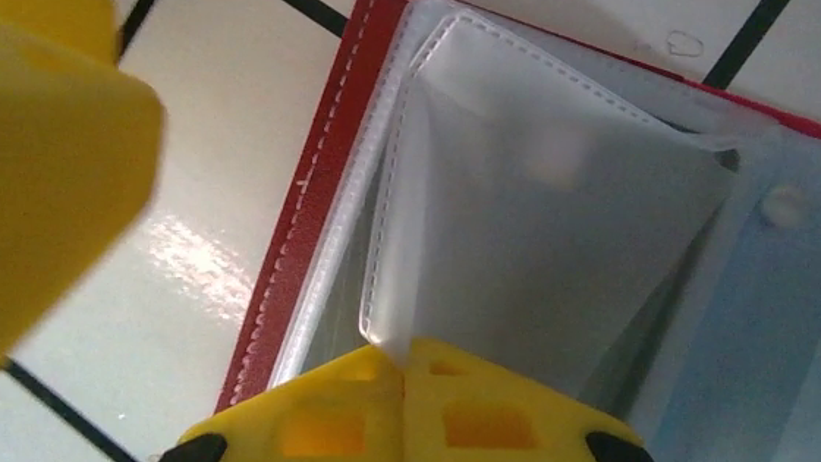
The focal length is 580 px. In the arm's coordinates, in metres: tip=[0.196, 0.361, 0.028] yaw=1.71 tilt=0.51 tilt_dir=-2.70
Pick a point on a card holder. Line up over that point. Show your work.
Card holder: at (308, 184)
Where the gripper would land: (414, 344)
Error right in the image ≈ -0.020 m
Error up in the image ≈ 0.031 m
Image right, in the arm's axes = (cos(yaw), sin(yaw)) = (cos(1.71), sin(1.71)) = (-0.139, 0.990)
Image up, in the arm's axes = (-sin(yaw), cos(yaw)) = (-0.990, -0.139)
Move = error right · image right + error up · image up = -0.020 · (-0.139, 0.990) + 0.031 · (-0.990, -0.139) = (-0.028, -0.024) m
Goal = tip + move = (0.196, 0.361) + (-0.028, -0.024) = (0.168, 0.337) m
Distance to move = √((-0.028)² + (-0.024)²) = 0.037 m
Lined up to begin with (within 0.02 m)? 0.037 ≥ 0.02, so no
